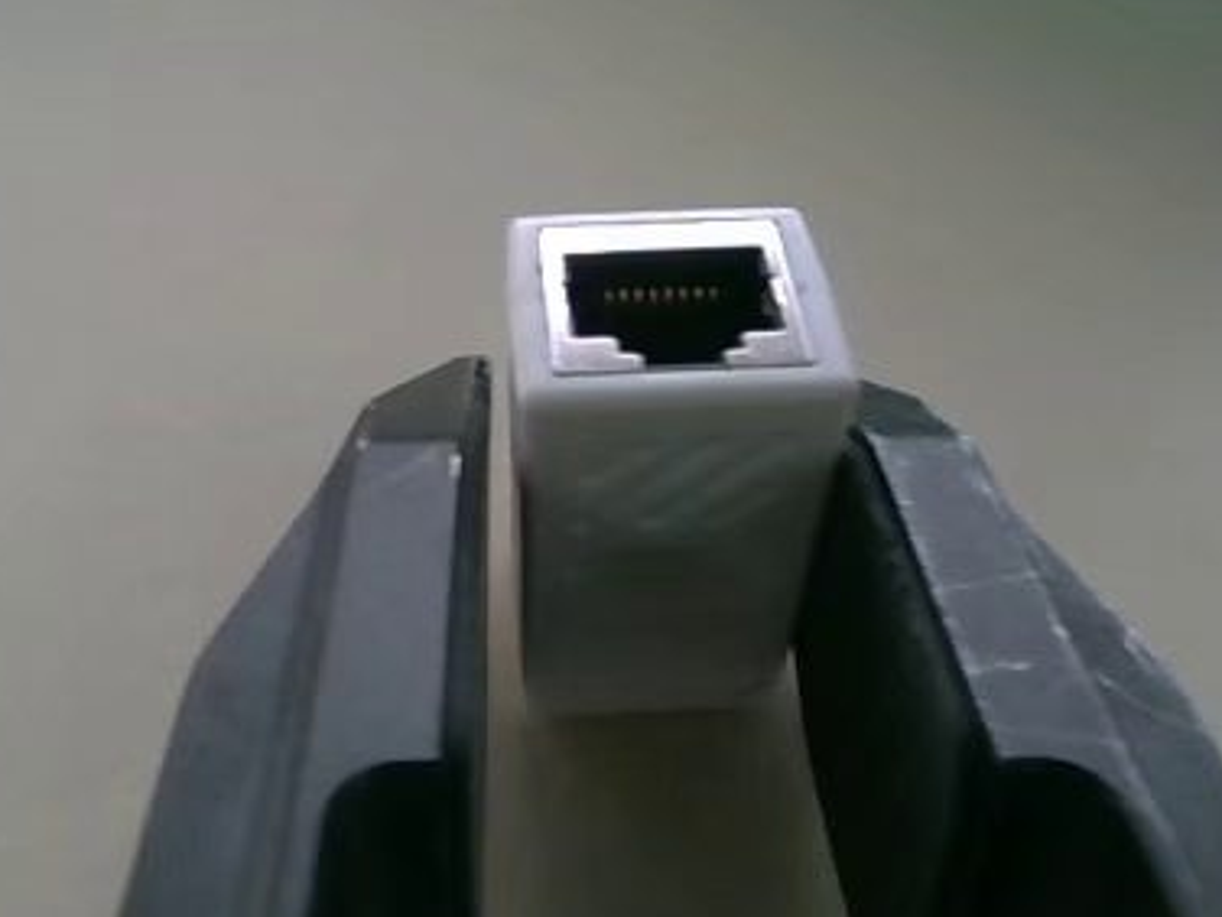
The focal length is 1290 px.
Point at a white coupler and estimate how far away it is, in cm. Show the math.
Location: (674, 447)
Edge pixels: (516, 466), (837, 456)
Size in pixels = sqrt((837 - 516)**2 + (466 - 456)**2) = 321 px
Actual size ~ 1.9 cm
Distance = focal length * actual size / size in pixels = 1290 * 1.9 / 321 = 7.6 cm
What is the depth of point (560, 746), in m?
0.10
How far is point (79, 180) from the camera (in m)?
0.14
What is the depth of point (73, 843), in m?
0.09
